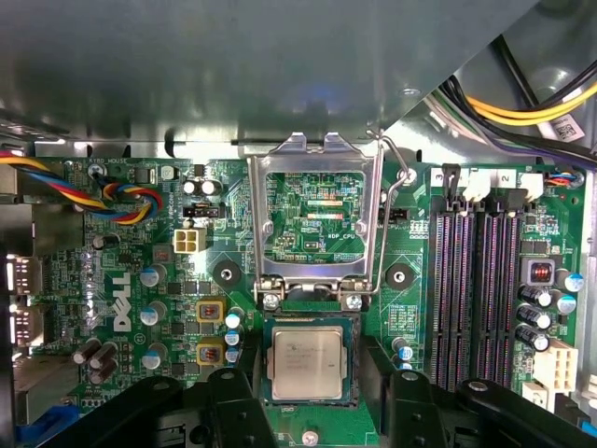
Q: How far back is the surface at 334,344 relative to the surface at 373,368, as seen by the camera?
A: 24 mm.
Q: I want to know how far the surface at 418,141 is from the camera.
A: 165 mm.
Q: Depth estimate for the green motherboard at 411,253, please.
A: 160 mm.
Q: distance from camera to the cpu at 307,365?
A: 156 mm.
